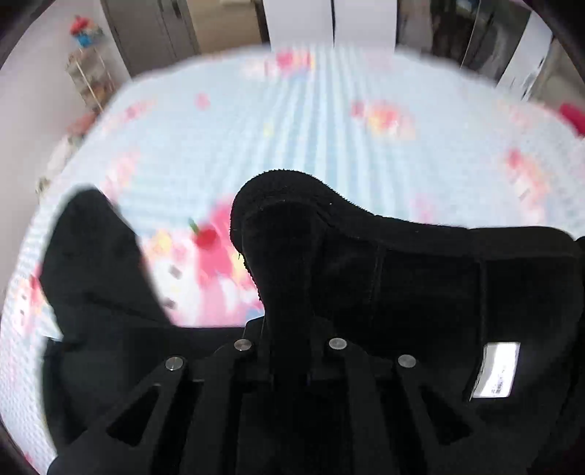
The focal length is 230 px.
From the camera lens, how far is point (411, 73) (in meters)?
0.394

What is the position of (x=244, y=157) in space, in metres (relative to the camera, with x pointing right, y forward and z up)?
(-0.062, 0.299, 0.123)

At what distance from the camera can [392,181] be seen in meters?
0.257

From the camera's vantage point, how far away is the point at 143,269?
233 mm

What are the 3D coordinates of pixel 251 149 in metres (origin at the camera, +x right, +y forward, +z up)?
(-0.053, 0.305, 0.138)

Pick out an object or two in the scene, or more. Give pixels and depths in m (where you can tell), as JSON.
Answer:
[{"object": "white label", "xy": [497, 369]}, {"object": "bed", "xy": [329, 145], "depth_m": 0.294}, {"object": "wire shelf", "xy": [87, 80]}, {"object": "black fleece garment", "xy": [402, 285]}, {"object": "sleeve", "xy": [95, 263]}]

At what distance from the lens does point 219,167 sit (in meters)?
0.293

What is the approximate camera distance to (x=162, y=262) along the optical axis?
0.235m

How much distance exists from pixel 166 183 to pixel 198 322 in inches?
8.55

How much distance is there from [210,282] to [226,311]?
0.036 m

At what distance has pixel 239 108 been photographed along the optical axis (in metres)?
0.364

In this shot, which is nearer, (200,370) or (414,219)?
(200,370)

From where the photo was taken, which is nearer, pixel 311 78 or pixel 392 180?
pixel 392 180

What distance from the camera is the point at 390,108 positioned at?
331 millimetres

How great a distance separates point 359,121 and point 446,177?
165 millimetres

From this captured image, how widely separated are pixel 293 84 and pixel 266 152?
23.2 centimetres

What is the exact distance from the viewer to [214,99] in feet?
1.290
